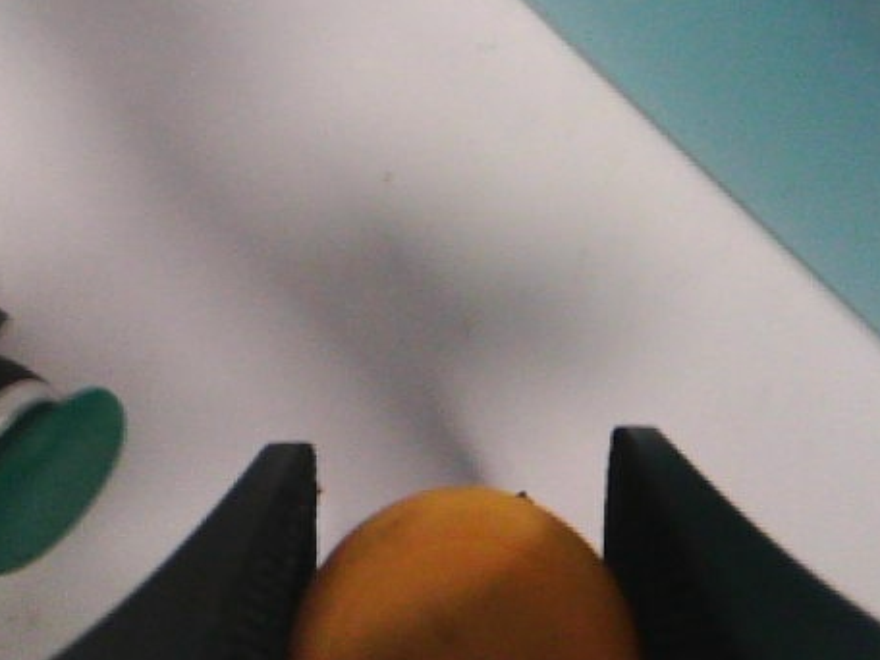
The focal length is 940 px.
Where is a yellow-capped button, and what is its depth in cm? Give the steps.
Position in the image: (469, 608)
Opposite edges: (303, 605), (626, 605)
Span in pixels = 626 - 303 = 323 px
Actual span: about 3.3 cm
Depth = focal length * actual span / span in pixels = 940 * 3.3 / 323 = 9.6 cm
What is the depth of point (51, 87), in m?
0.221
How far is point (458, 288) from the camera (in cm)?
21.3
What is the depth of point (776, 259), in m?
0.223
